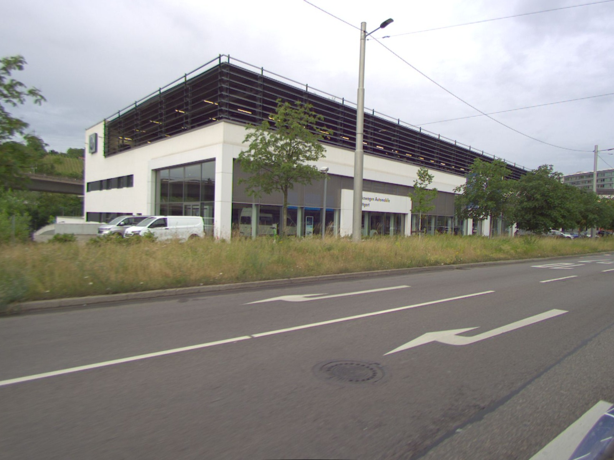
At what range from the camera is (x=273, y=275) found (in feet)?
33.9

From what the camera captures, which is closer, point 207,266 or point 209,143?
point 207,266

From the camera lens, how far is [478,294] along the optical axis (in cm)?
885

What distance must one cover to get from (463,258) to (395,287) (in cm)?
715

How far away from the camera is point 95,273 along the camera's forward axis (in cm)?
824

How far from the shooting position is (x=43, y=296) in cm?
705

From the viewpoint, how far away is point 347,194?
35.1 m

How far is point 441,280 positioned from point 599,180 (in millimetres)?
45319

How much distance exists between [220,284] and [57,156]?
510 cm

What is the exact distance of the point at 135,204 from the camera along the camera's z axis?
38540 mm

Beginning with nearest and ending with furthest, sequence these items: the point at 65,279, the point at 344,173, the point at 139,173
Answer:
1. the point at 65,279
2. the point at 344,173
3. the point at 139,173

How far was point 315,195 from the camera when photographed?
32862 millimetres

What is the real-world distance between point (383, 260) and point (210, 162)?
22808 millimetres

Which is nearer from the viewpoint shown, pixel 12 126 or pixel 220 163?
pixel 12 126

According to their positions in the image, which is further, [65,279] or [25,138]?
[25,138]

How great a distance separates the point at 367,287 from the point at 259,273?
2909mm

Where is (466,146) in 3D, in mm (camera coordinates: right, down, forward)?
(23119, -11667, 54714)

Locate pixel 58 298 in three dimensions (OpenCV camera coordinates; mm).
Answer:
(-4558, 1217, 7051)

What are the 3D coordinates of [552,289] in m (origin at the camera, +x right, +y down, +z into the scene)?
(6.34, 1.48, 9.78)

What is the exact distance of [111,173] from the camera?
1737 inches

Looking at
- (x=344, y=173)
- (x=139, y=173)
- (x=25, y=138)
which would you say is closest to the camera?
(x=25, y=138)

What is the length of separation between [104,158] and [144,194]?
44.1 feet

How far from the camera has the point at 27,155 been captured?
935 cm
